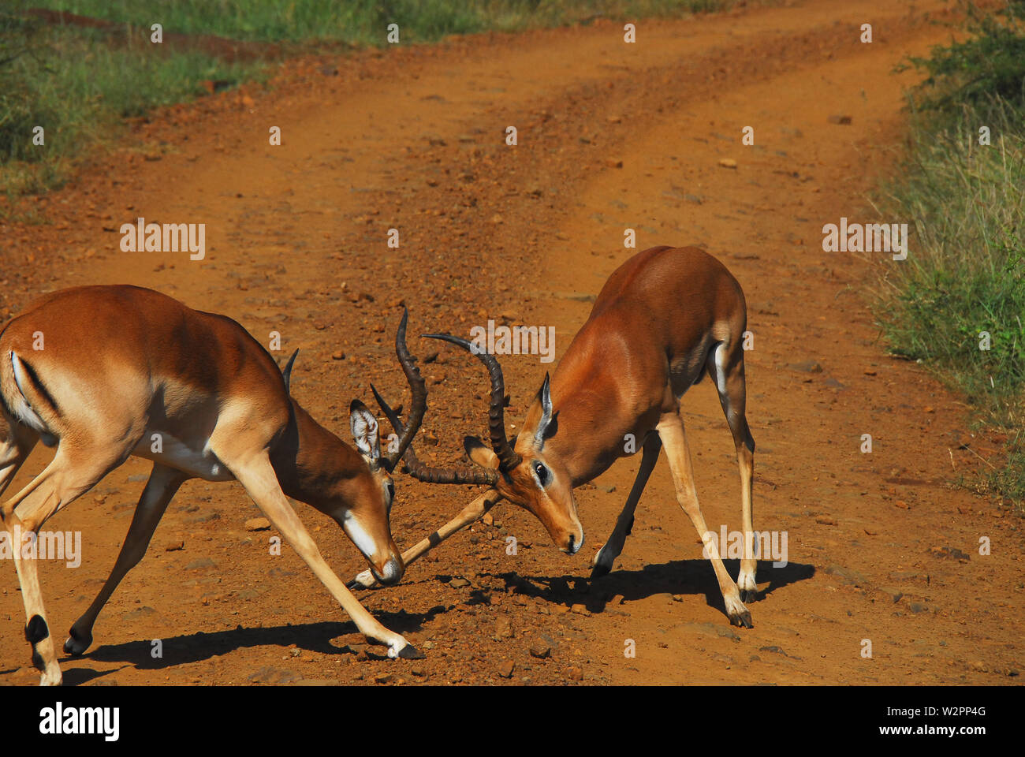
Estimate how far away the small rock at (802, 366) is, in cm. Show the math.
Endpoints: (787, 365), (822, 367)
Physical span ≈ 30.9 cm
Span in pixels = √((822 - 787)² + (367 - 365)²) = 35 px
Focal length ≈ 1150 px
Depth = focal length × physical span / span in pixels = 1150 × 30.9 / 35 = 1015.3 cm
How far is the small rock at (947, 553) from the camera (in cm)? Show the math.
Endpoints: (929, 550), (969, 556)
Physical span ≈ 26.6 cm
Span in pixels = √((969 - 929)² + (556 - 550)²) = 40 px
Depth = focal length × physical span / span in pixels = 1150 × 26.6 / 40 = 764.8 cm
